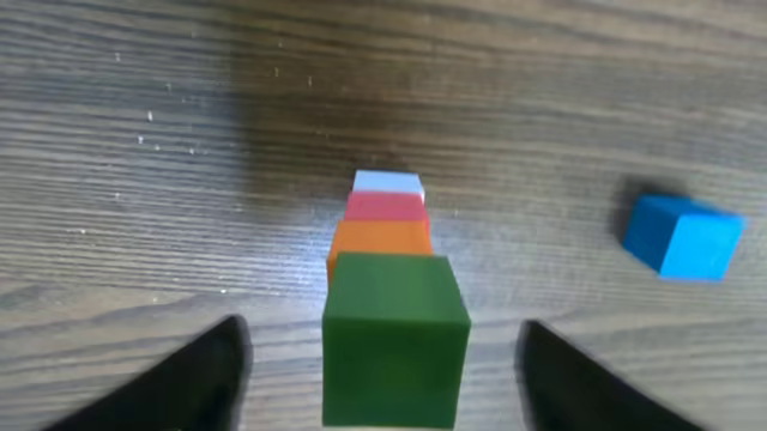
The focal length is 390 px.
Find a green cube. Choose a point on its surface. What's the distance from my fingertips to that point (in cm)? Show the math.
Where the fingertips would meet: pixel (382, 340), depth ≈ 9.9 cm
Green cube: pixel (396, 317), depth ≈ 6.8 cm
Ahead = object depth - fingertip depth = 6.8 - 9.9 = -3.1 cm
Right of the fingertips ≈ 0.2 cm
Down from the fingertips ≈ -1.4 cm
Straight-line distance = √(ahead² + right² + down²) = √((-3.1)² + 0.2² + (-1.4)²) = 3.4 cm
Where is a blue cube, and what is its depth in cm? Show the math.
Position in the image: (683, 235)
Edges: (669, 279), (694, 203)
Size in pixels = √((694 - 669)² + (279 - 203)²) = 80 px
True size ≈ 3.2 cm
Distance = focal length × true size / size in pixels = 390 × 3.2 / 80 = 15.6 cm
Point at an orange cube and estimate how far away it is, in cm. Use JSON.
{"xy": [363, 237], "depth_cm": 10.0}
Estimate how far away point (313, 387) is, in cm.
20.2
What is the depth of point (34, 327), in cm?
18.8
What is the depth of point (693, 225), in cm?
14.6
